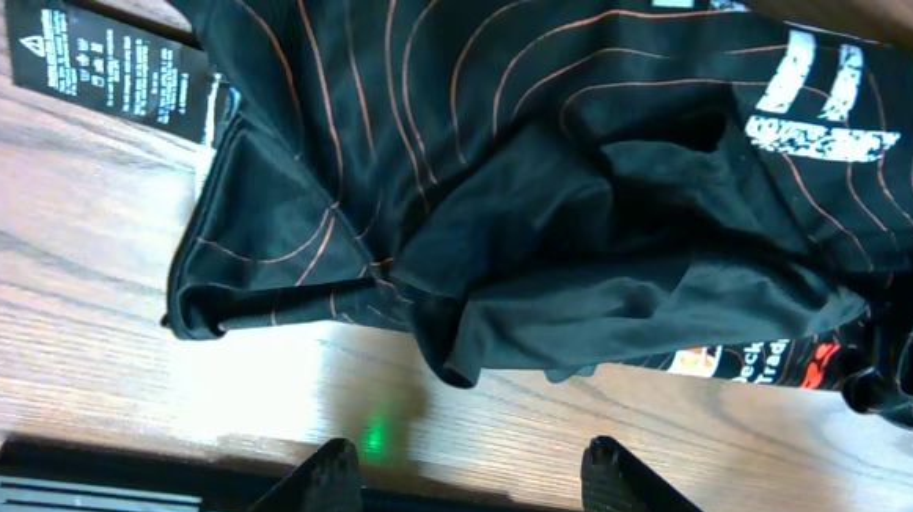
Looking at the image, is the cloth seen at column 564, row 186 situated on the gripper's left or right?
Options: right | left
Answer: right
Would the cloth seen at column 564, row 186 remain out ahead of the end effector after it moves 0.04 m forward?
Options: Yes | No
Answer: Yes
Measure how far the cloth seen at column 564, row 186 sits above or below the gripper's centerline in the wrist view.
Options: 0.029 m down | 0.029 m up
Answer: 0.029 m up
